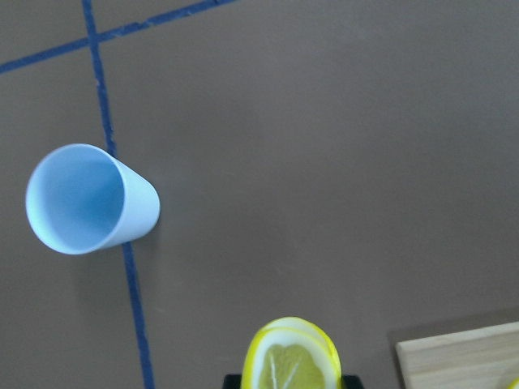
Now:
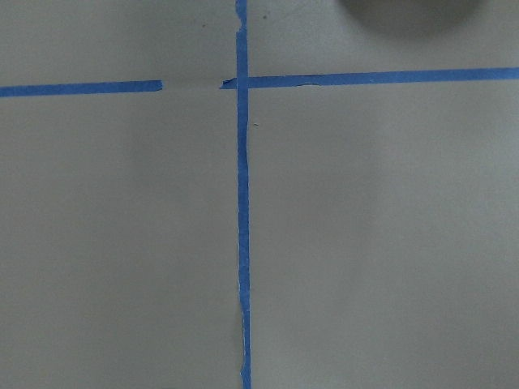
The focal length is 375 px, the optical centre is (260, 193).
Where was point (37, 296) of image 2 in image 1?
[343, 175]
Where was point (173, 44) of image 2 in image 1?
out of view
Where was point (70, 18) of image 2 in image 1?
out of view
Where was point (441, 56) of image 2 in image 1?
out of view
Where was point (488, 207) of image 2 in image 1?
out of view
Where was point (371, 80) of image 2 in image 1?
out of view
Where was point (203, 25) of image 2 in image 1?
out of view
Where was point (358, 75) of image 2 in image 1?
out of view
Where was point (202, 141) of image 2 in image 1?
out of view
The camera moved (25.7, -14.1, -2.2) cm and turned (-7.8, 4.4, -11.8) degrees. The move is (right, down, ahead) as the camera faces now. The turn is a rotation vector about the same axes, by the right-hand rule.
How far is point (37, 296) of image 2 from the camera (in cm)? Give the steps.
In image 1: (343, 175)
Lens distortion: small
With the camera's turn undone = (343, 175) rotated by (7.8, -4.4, 11.8) degrees = (321, 139)
Shift in x = 321 − 37 = 284 px
Pixels from centre = 321 − 260 = 61 px
Depth = (focal length × move right − pixels from centre × move ahead) / shift = (375 × 25.7 − 61 × (-2.2)) / 284 = (9637.5 − (-134.2)) / 284 = 9771.7 / 284 = 34.4 cm
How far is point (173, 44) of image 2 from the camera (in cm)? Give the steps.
In image 1: out of view, so can't triangulate
Estimated depth ≈ 33.5 cm
